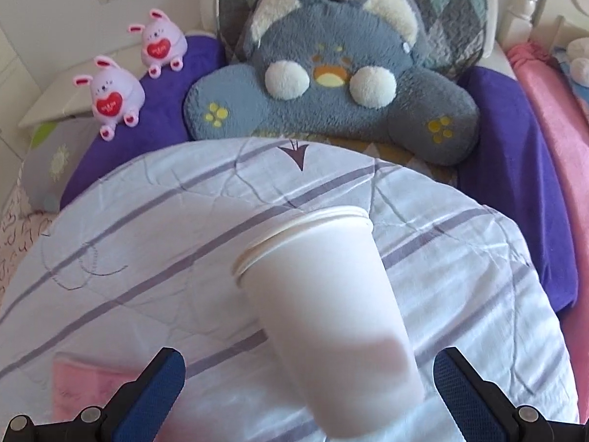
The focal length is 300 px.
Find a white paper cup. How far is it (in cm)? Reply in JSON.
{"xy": [314, 280], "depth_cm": 12.0}
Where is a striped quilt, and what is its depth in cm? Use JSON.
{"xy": [128, 276], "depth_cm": 19.3}
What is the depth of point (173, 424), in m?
0.15
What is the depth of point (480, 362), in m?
0.15
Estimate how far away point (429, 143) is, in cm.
54.2
